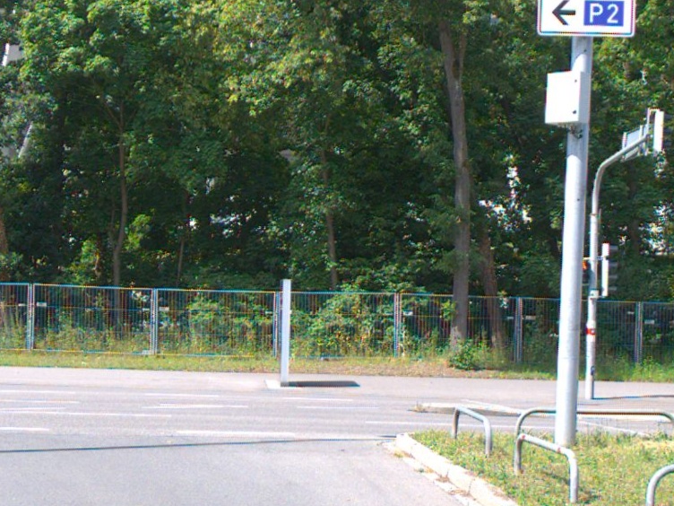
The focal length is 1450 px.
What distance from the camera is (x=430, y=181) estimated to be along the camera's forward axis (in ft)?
142

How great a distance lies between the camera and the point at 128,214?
45.0 metres

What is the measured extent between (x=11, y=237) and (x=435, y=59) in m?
14.3

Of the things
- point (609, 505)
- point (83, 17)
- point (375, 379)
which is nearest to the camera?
point (609, 505)

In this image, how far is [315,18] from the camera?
37.9 meters

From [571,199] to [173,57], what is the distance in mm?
12712

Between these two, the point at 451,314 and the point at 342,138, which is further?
the point at 342,138

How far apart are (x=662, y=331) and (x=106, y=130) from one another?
19.3 metres

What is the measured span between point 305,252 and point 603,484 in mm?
31837

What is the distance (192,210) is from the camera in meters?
45.7

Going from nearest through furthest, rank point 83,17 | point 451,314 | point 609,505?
point 609,505, point 451,314, point 83,17

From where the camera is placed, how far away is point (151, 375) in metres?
35.8

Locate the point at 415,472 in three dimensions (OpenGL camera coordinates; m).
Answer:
(0.75, -2.00, -13.83)

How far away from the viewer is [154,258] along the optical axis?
50219 millimetres

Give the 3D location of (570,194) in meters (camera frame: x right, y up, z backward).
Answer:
(6.77, 1.62, -42.57)

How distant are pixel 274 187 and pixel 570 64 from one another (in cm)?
985

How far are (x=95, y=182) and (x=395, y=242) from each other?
31.3 feet

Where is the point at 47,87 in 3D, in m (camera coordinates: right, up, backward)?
(-8.42, 4.57, -41.90)

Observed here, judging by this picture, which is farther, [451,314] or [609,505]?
[451,314]

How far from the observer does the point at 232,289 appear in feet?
141

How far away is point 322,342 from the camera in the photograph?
138 feet

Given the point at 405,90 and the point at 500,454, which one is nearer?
the point at 500,454

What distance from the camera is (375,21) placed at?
145 ft
